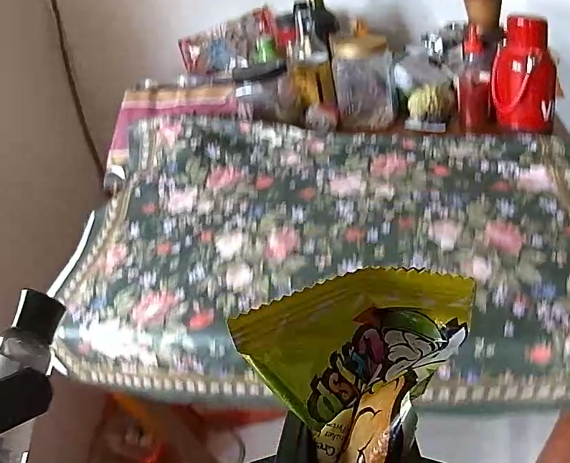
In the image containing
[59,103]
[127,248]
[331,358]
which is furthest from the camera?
[59,103]

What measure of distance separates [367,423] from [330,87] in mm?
780

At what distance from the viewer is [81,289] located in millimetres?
578

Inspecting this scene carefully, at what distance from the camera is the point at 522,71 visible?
22.28 inches

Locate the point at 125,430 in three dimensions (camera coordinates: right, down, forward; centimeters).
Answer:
(-43.8, 50.3, 103.5)

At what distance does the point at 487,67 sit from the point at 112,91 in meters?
0.975

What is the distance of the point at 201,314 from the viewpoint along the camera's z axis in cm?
46.9

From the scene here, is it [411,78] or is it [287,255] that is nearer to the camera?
[287,255]

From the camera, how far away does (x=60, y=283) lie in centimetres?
61.1

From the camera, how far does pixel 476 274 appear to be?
416 mm

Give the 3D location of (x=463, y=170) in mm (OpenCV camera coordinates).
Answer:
(243, -91, 577)

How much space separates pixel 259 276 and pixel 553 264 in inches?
12.68

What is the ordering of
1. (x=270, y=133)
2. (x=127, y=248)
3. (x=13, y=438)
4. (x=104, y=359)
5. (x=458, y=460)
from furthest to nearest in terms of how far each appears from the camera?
(x=458, y=460), (x=270, y=133), (x=127, y=248), (x=104, y=359), (x=13, y=438)

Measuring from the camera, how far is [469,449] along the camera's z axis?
92.3cm

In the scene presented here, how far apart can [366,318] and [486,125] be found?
2.302 ft

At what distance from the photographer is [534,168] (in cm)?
54.9

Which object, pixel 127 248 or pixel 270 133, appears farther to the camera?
pixel 270 133

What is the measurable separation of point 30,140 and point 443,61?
3.319 ft

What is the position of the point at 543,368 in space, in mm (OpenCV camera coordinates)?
(230, 115, 332)

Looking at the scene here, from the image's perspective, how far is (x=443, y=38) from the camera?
848mm

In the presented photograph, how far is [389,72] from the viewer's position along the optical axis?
0.705 meters

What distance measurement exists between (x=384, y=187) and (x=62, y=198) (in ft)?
3.088
